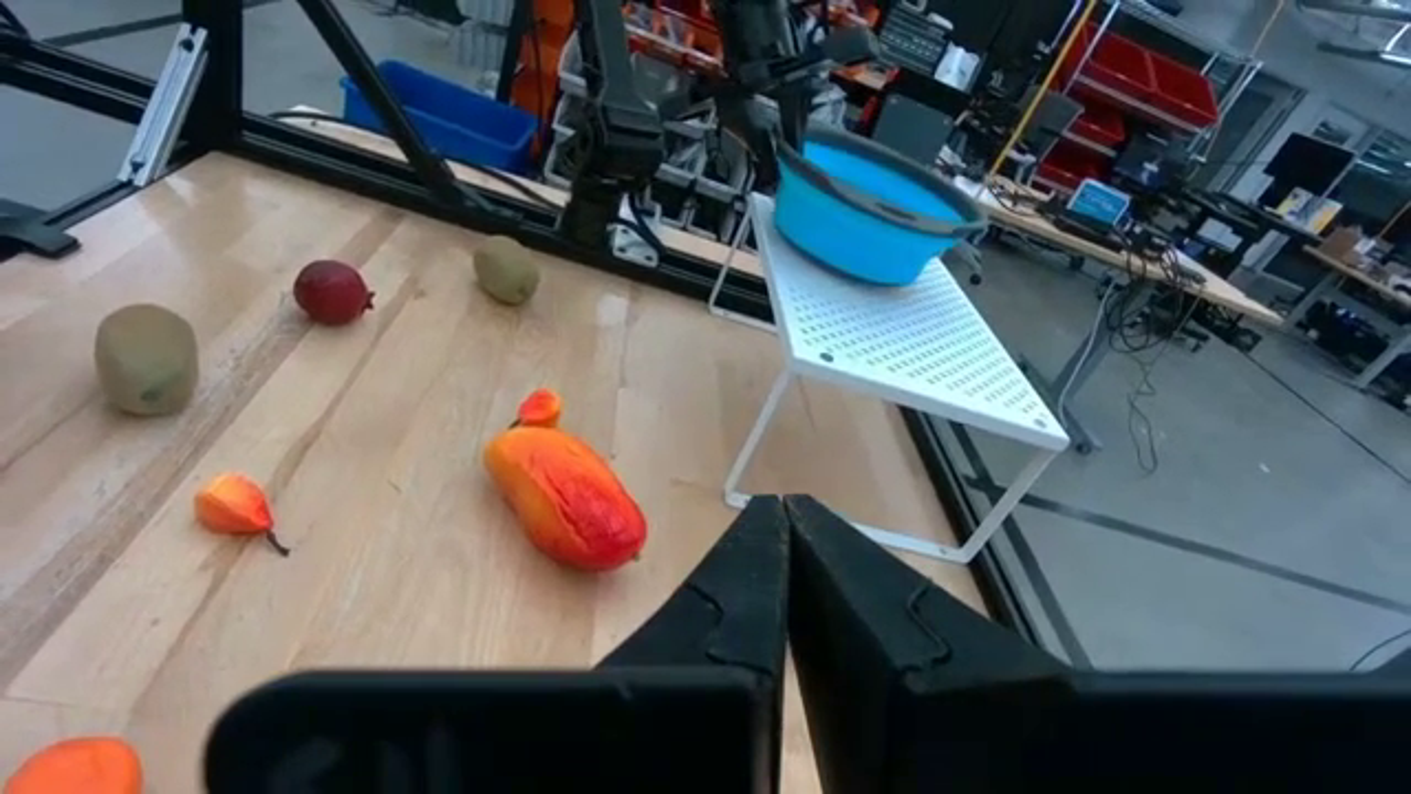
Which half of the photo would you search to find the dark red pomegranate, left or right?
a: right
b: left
b
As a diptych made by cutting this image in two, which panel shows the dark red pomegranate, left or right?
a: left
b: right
a
